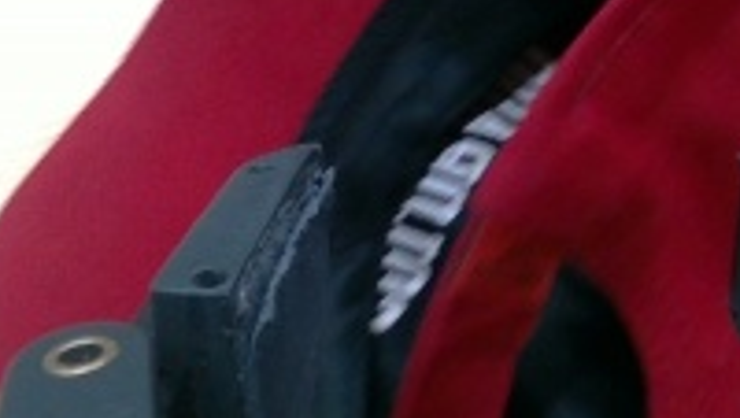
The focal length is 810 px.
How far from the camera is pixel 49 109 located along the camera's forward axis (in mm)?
233

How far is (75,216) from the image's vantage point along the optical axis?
20.6 centimetres

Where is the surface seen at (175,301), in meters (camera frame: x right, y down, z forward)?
(-0.017, 0.008, 0.072)

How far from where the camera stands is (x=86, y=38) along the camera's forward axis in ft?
0.824

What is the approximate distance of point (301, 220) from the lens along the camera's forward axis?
9.0cm

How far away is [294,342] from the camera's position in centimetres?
8.4

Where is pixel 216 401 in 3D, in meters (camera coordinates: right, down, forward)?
(-0.013, 0.017, 0.074)

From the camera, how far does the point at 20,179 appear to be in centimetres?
21.8

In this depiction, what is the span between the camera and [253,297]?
2.98 inches

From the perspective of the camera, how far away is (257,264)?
0.079 metres

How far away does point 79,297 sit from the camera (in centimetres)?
19.5
